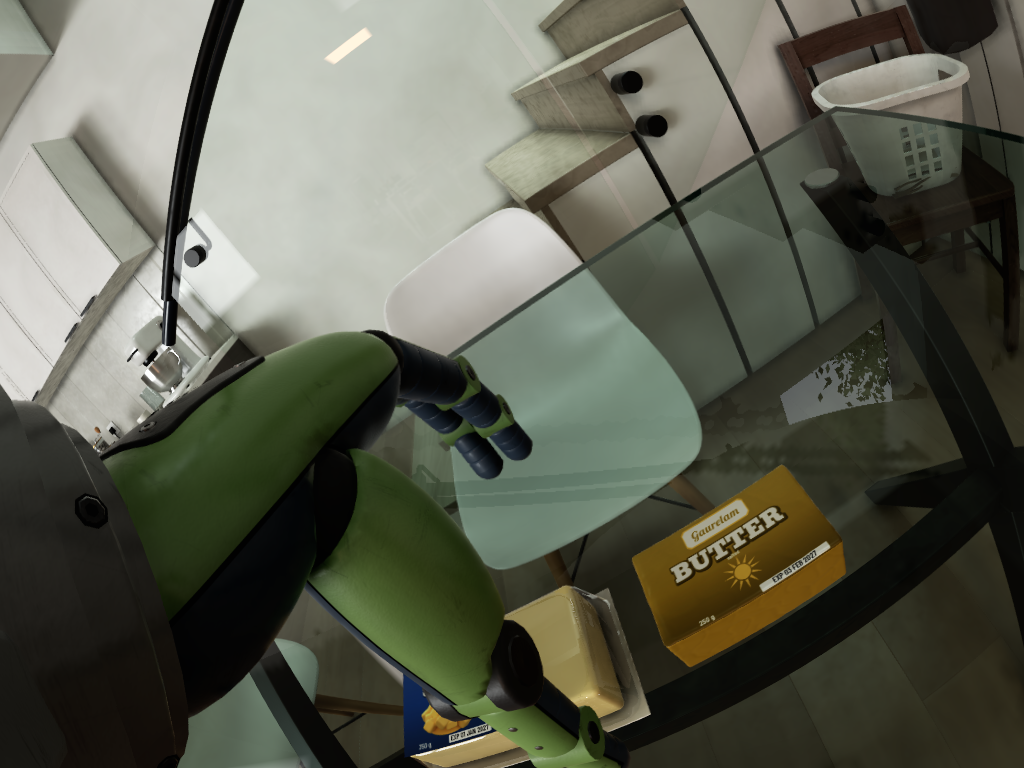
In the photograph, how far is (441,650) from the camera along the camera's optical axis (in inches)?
3.22

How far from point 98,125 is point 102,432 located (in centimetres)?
178.2

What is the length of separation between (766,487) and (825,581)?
6.1cm

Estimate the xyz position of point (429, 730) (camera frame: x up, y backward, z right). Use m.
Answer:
(-0.201, -0.238, -0.048)

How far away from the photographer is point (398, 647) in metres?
0.080

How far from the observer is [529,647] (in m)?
0.102

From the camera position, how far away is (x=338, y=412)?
0.087 m

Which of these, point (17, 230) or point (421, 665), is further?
point (17, 230)

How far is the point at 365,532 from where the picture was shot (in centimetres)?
7.5

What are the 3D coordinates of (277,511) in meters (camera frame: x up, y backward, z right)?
(-0.018, -0.062, -0.032)

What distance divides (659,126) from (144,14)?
7.507ft

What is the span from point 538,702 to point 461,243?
37.70 inches

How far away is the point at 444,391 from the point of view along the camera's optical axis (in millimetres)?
163

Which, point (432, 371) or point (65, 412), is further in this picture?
point (65, 412)

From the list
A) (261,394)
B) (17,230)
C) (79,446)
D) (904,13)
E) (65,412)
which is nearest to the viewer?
(79,446)

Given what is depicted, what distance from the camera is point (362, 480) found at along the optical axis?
7.9cm

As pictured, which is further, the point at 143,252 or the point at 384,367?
the point at 143,252

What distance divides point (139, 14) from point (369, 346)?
263.2cm

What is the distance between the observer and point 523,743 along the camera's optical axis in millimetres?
101

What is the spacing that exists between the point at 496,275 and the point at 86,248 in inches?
75.61

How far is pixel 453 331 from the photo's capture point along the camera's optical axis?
3.412 ft

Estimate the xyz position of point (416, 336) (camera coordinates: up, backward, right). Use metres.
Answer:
(0.099, -1.020, -0.199)

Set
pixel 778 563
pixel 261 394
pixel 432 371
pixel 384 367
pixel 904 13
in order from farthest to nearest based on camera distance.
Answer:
pixel 904 13
pixel 778 563
pixel 432 371
pixel 384 367
pixel 261 394
